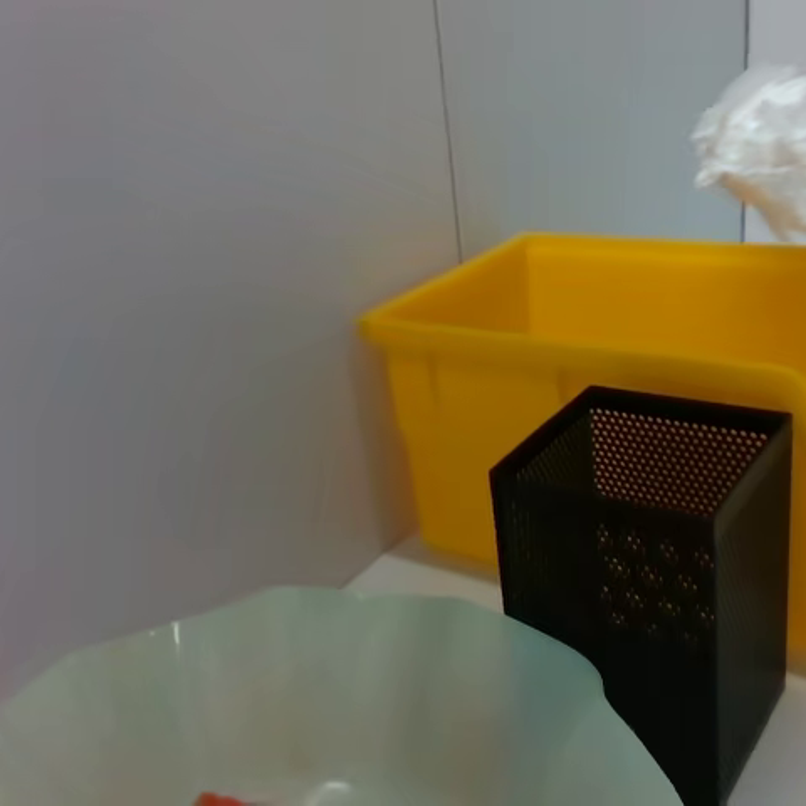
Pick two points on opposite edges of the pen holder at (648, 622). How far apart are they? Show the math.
Actual span: about 9.7 cm
Opposite edges: (503, 593), (787, 599)
Span in pixels = sqrt((787 - 503)^2 + (599 - 593)^2) = 284 px
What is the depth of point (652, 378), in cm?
35.8
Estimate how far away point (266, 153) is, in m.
0.385
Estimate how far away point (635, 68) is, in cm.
62.8
